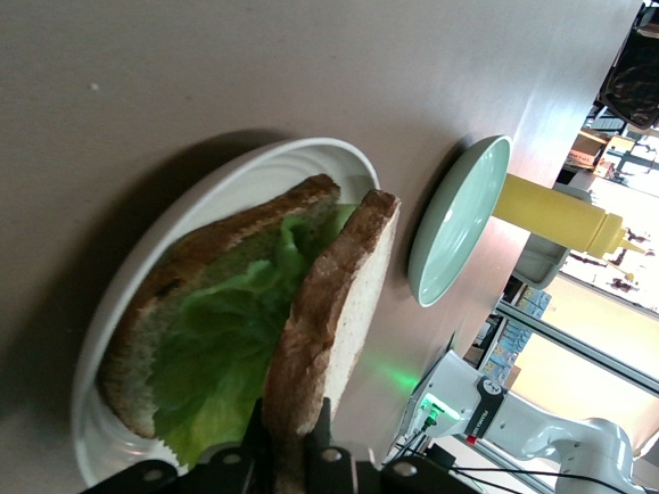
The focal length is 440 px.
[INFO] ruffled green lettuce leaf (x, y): (225, 360)
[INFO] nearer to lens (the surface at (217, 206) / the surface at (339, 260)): The surface at (339, 260).
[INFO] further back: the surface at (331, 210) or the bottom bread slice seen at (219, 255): The surface at (331, 210).
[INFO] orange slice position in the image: Not in view.
